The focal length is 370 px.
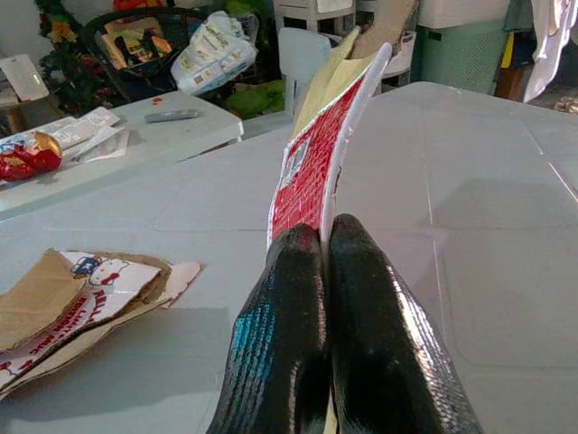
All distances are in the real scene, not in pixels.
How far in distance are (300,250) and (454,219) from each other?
8.22 inches

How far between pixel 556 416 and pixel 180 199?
255mm

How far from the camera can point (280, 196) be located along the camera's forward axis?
15.0 cm

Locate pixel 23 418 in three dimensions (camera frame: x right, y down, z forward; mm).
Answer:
(-109, 87, 158)

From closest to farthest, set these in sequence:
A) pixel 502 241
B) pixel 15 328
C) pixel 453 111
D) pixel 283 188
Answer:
pixel 283 188 < pixel 15 328 < pixel 502 241 < pixel 453 111

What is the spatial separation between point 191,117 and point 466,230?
110.9 cm

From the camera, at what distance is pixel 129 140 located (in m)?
1.077

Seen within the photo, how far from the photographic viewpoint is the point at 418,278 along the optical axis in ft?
0.681

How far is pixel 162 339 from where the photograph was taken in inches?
7.22

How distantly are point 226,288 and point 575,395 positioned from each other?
0.164 metres

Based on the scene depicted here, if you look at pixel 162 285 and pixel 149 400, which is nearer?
pixel 149 400

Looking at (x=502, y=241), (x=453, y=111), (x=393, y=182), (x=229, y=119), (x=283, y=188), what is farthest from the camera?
(x=229, y=119)

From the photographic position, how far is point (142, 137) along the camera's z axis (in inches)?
42.78

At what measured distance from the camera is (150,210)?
0.926ft

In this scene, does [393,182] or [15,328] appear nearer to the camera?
[15,328]

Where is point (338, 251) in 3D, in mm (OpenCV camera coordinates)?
(11, 9, 77)

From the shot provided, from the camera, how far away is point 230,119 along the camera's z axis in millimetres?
1140

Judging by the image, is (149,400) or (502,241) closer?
(149,400)

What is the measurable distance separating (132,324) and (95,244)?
8.5cm

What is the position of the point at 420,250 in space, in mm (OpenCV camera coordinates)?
(83, 24, 226)

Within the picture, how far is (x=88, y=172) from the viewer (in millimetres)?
935

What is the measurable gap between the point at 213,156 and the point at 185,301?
18.0 centimetres

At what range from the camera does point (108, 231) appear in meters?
0.263
